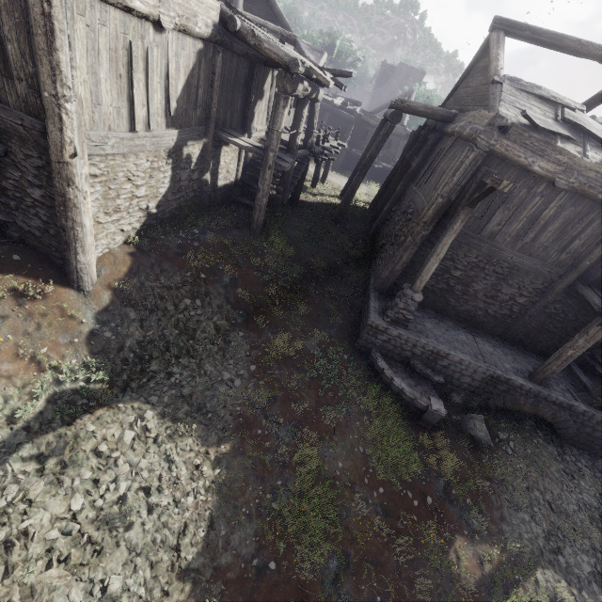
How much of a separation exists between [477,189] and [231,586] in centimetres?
963

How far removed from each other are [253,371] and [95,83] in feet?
22.7

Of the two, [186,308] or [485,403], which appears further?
[485,403]

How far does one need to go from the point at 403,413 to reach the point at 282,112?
30.2 ft

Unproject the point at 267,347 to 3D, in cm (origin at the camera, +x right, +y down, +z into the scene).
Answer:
(-97, 136, 878)

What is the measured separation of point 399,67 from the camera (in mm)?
43031

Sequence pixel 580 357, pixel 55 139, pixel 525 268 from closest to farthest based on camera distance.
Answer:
pixel 55 139
pixel 525 268
pixel 580 357

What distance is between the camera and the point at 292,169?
11.7 metres

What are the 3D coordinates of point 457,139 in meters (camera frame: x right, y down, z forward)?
(5.25, -5.41, 10.09)

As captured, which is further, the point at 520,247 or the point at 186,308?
the point at 520,247

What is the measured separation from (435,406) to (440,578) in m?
3.57

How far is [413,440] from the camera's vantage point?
26.8 ft

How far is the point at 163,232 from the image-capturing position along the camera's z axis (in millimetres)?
8734

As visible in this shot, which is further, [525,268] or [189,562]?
[525,268]

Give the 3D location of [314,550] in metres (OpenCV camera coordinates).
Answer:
(0.26, 4.69, 5.66)

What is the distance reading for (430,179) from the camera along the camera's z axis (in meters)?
10.9

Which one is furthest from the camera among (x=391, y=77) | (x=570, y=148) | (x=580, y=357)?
(x=391, y=77)

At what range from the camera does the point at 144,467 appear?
19.3 feet

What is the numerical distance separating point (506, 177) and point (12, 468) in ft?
43.2

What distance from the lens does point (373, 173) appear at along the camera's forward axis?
2934 cm

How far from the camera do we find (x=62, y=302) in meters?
6.42

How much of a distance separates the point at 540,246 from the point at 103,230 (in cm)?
1243

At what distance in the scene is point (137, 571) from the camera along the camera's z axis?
4.88 meters
